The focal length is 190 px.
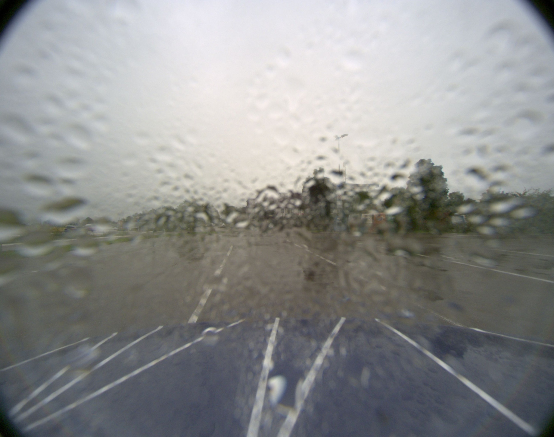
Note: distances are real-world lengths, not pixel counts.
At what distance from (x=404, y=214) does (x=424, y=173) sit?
5894 mm

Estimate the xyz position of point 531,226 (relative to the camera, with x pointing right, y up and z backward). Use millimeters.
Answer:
(16753, -413, -12865)

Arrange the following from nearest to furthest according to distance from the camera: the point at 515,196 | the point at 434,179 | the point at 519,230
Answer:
1. the point at 519,230
2. the point at 515,196
3. the point at 434,179

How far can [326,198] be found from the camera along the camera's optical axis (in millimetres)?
21960

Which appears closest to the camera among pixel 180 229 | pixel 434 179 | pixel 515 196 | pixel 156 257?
pixel 156 257

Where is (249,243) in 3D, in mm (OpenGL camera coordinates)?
(-1983, -1571, -13328)

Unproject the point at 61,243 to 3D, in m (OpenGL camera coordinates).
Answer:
(-26.28, -2.80, -23.65)

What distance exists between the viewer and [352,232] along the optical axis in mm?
18647

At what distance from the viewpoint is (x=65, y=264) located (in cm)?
753

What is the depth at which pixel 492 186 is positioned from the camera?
4100 centimetres

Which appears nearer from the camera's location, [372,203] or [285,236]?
[285,236]

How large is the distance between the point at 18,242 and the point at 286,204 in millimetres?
58845

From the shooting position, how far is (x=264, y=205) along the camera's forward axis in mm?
51038

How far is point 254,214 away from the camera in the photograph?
62615mm

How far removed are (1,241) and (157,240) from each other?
80.6 feet

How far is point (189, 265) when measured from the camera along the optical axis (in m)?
7.44

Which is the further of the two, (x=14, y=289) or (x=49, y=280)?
(x=49, y=280)

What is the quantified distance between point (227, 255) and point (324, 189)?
1619cm

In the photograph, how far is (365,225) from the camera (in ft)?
58.4

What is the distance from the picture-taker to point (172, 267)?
279 inches

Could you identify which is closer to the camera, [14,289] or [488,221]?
[14,289]

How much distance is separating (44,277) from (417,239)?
20738 mm

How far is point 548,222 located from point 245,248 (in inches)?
759
